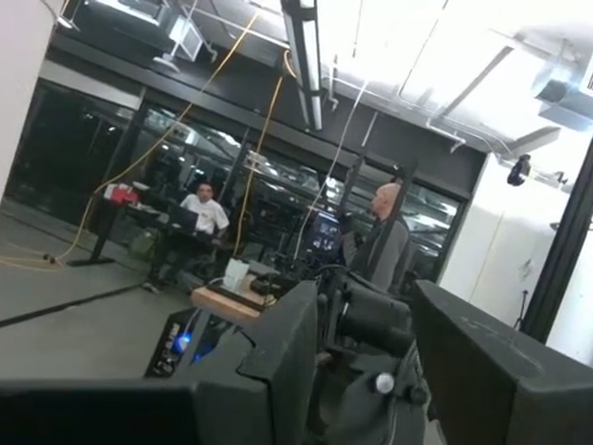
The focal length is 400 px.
the spot at pixel (392, 334) distance to camera = 1.1 ft
the spot at pixel (164, 303) camera distance = 14.3 ft
the spot at pixel (5, 350) compared to the spot at pixel (462, 240), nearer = the spot at pixel (5, 350)
sensor-to-spot at pixel (92, 273) distance = 14.4 ft
the spot at pixel (439, 190) depth from viewpoint = 16.0 ft
camera range to the spot at pixel (111, 319) = 11.5 ft
3D distance between the spot at pixel (5, 350) and the spot at pixel (111, 319) = 3.2 ft
measured distance the spot at pixel (462, 240) to the spot at pixel (92, 273) = 13.6 ft
